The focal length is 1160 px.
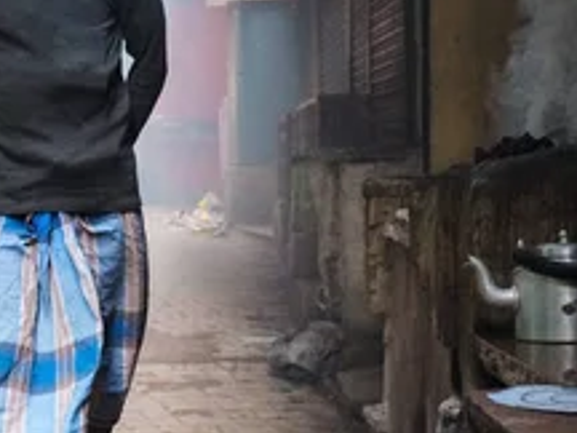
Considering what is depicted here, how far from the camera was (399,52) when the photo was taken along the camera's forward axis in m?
7.95

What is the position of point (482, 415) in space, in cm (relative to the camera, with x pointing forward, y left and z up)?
(235, -38, -39)

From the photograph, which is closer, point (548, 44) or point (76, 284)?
point (76, 284)

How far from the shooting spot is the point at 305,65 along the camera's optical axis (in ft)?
52.9

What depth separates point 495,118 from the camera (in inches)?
237

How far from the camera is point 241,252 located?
17531mm

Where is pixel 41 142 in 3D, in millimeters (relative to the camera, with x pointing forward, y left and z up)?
(3532, 765, 228)

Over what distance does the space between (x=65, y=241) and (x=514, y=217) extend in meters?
1.38

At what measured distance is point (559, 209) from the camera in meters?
3.64

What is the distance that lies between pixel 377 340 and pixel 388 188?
198cm

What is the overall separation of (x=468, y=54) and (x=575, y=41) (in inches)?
32.3

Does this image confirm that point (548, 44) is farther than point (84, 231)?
Yes

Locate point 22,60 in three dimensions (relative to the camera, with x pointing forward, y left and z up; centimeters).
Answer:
(354, 83, 49)

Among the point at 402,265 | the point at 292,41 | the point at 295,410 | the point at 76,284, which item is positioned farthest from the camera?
the point at 292,41

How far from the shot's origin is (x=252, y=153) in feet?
71.0

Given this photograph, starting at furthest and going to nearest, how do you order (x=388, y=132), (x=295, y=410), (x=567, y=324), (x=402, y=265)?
(x=388, y=132), (x=295, y=410), (x=402, y=265), (x=567, y=324)

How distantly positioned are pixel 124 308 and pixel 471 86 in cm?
294

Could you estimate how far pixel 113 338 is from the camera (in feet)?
12.3

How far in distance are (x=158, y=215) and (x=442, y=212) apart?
25.7 meters

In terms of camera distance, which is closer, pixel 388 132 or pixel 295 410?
pixel 295 410

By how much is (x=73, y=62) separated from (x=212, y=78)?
2788cm

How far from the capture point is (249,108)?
21396 millimetres

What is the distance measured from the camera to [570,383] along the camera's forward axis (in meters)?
2.95
